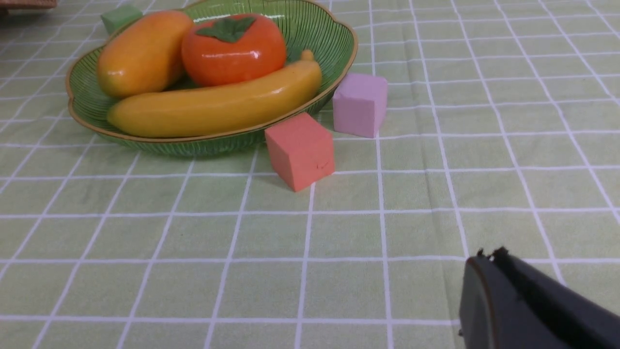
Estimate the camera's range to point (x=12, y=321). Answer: 25.3 cm
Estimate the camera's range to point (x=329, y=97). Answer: 33.8 cm
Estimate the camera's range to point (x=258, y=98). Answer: 34.5 cm
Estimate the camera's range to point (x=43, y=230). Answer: 30.4 cm
